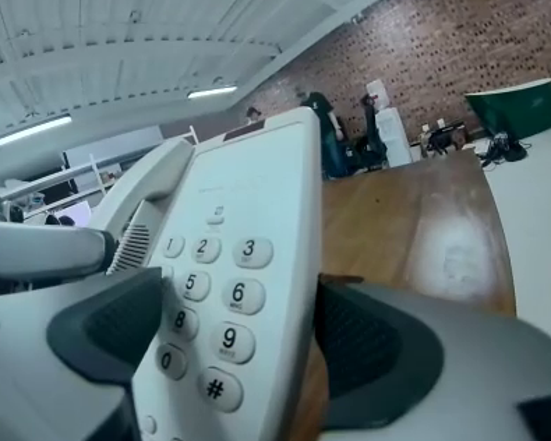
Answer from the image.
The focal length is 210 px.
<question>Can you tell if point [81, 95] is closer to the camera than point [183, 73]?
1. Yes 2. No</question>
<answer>1</answer>
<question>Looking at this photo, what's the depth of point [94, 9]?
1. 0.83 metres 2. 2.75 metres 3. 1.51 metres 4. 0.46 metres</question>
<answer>1</answer>
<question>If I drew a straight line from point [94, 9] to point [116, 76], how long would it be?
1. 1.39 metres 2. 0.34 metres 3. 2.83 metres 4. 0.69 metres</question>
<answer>1</answer>
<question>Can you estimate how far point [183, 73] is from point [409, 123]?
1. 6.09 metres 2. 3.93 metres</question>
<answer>2</answer>
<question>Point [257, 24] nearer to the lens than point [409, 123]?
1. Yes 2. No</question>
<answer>1</answer>
